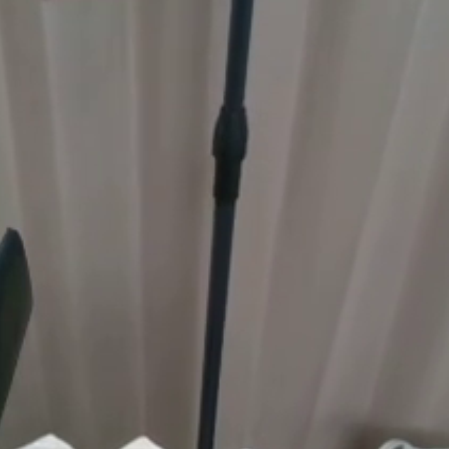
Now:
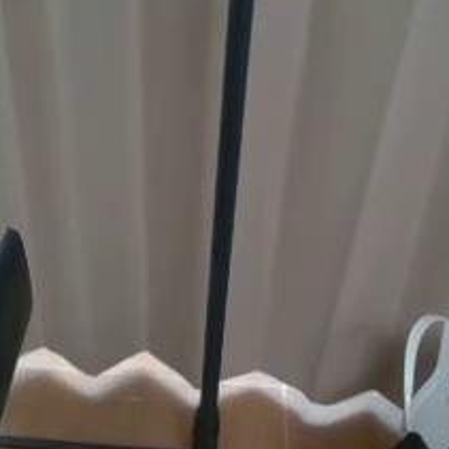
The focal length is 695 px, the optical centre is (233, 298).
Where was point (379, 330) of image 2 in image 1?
[355, 419]
